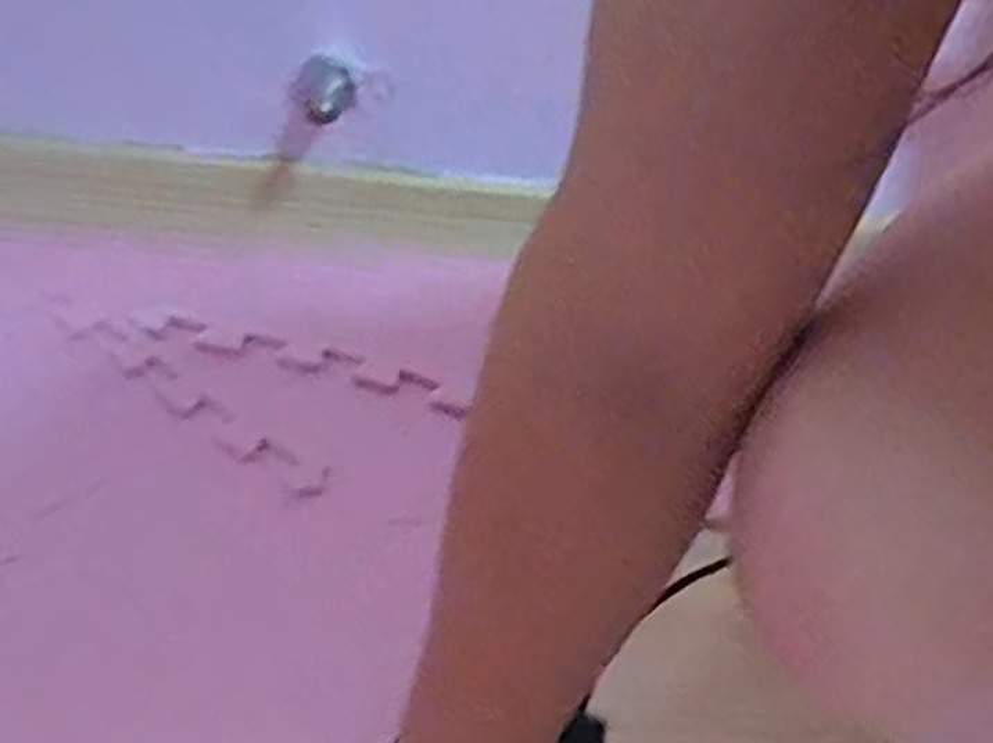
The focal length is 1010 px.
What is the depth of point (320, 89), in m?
0.667
